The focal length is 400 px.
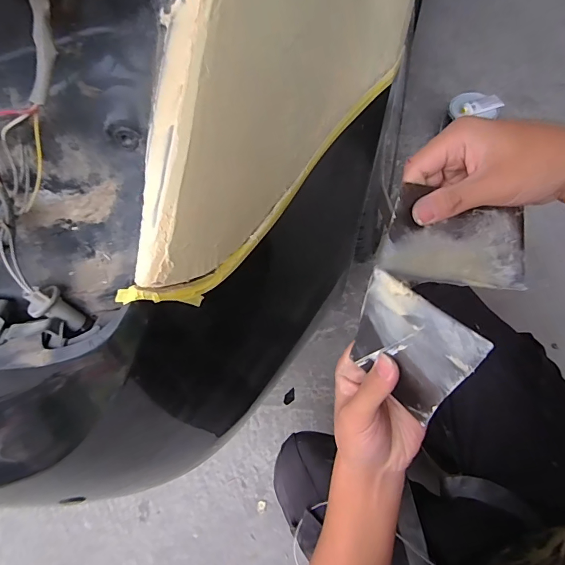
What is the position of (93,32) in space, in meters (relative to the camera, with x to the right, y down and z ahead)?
(-0.135, -0.178, 0.304)

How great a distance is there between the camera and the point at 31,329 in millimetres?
315

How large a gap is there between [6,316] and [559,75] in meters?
1.821

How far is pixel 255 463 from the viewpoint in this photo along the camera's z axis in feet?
2.967

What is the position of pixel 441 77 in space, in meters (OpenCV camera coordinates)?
(0.601, -0.770, 1.507)

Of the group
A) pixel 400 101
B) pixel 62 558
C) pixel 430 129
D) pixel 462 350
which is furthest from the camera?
pixel 430 129

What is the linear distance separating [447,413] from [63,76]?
22.37 inches

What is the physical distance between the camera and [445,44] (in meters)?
1.609

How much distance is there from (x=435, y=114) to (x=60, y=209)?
1.346 meters

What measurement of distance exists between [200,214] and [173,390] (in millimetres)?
264

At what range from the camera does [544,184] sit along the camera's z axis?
0.275 metres

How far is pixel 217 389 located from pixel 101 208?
0.281 metres

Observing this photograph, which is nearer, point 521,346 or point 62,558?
point 521,346

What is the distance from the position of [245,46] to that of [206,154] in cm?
8.9

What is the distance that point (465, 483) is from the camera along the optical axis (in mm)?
533

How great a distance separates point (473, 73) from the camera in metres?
1.496

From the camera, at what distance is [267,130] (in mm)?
367

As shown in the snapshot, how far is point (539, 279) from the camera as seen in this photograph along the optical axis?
1068mm

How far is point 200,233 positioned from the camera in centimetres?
32.4

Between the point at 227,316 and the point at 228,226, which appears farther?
the point at 227,316

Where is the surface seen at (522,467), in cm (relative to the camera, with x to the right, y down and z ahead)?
(30.4, 23.5, 47.6)

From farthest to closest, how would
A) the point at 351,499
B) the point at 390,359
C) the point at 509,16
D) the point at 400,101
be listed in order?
the point at 509,16 > the point at 400,101 > the point at 351,499 > the point at 390,359

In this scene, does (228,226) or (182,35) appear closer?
(182,35)
